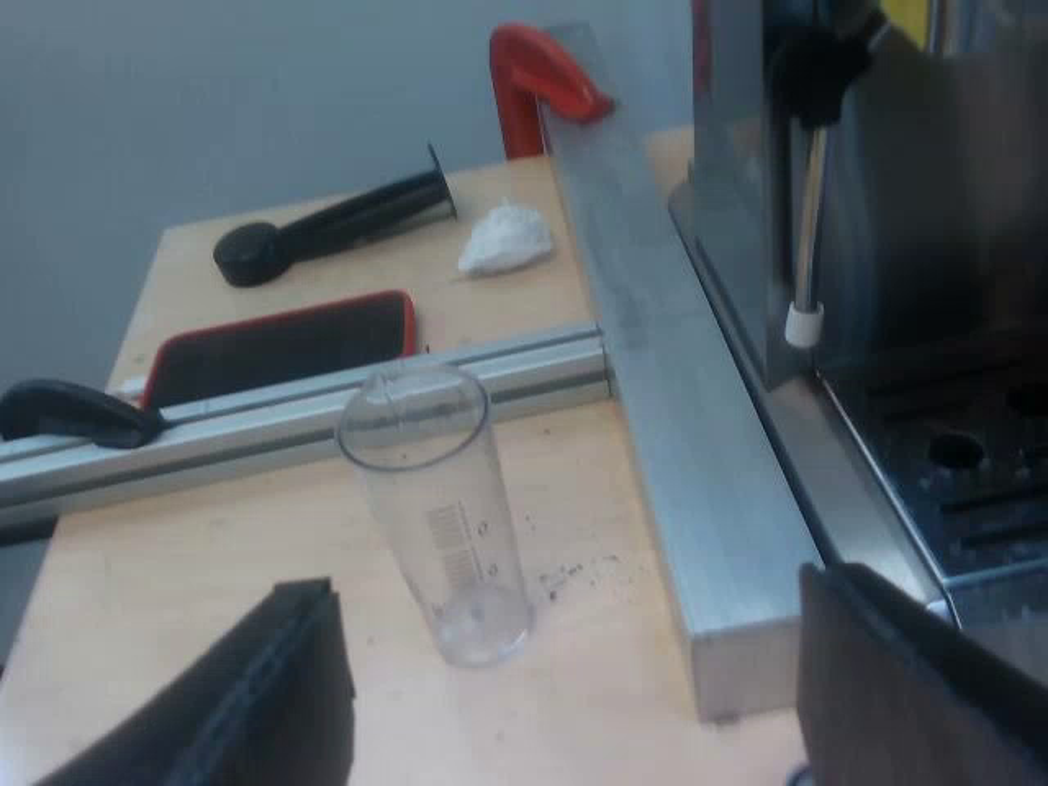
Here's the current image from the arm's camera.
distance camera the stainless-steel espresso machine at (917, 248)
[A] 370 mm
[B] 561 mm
A
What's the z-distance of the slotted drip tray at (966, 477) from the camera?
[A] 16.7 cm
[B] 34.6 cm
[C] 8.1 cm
B
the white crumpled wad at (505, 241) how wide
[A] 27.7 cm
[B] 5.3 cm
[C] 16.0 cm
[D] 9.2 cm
B
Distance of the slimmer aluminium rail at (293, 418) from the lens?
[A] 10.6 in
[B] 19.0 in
B
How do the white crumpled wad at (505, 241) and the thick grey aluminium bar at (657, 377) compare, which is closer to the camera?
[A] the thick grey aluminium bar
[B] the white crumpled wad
A
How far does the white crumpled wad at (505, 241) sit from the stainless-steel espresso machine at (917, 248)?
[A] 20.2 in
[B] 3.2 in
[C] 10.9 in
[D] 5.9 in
C
